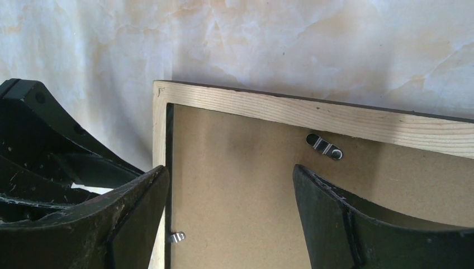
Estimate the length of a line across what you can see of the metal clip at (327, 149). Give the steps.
True size ≈ 2.3 cm
Edge pixels: (306, 136), (341, 157)
Size in pixels = √((341 − 306)² + (157 − 136)²) = 41 px
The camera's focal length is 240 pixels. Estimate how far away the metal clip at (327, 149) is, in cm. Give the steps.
Depth = focal length × true size ÷ size in pixels = 240 × 2.3 ÷ 41 = 13.5 cm
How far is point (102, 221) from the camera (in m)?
0.075
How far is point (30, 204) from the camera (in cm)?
13.9
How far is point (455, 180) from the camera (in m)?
0.116
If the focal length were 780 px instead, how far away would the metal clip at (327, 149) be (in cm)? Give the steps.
Depth = focal length × true size ÷ size in pixels = 780 × 2.3 ÷ 41 = 43.8 cm
